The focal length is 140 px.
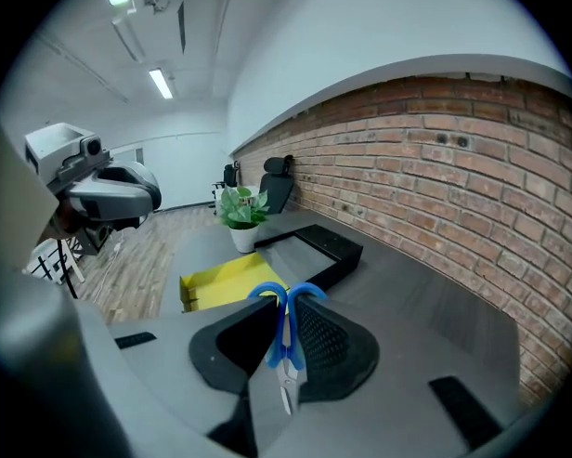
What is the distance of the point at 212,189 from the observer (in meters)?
3.76

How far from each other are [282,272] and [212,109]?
466.0cm

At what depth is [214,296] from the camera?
305 millimetres

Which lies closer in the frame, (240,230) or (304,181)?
(240,230)

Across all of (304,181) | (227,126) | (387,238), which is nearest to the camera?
(387,238)

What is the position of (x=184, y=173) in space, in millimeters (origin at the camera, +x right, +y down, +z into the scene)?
(-2814, -1529, 3251)

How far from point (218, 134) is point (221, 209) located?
4167 mm

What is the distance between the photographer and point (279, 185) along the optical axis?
106.1cm

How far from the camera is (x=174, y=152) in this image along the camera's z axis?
2.92 m

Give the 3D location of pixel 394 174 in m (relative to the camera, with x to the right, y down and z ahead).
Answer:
(0.420, -0.214, 0.441)

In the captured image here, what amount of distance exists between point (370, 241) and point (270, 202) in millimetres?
806

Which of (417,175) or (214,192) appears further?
(214,192)

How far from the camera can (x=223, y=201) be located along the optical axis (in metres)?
0.39

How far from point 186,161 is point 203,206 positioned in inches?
54.22

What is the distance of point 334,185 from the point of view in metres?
0.74

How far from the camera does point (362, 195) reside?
23.47 inches

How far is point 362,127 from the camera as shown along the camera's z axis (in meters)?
0.50

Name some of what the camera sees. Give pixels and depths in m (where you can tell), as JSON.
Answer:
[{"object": "yellow box", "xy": [222, 278], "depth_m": 0.361}, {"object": "brick wall", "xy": [436, 192]}, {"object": "black open tray", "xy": [320, 247], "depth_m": 0.381}]
